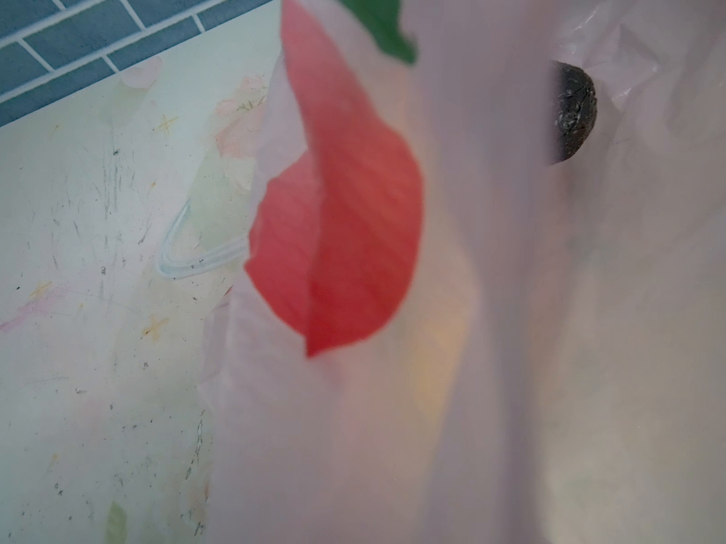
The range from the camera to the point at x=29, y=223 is 31 centimeters.
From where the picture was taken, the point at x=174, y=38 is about 41 centimeters away.
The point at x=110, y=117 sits 35 centimeters from the camera.
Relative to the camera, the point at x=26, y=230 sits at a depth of 31 centimeters.
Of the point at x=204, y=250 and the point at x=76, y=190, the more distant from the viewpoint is the point at x=76, y=190.
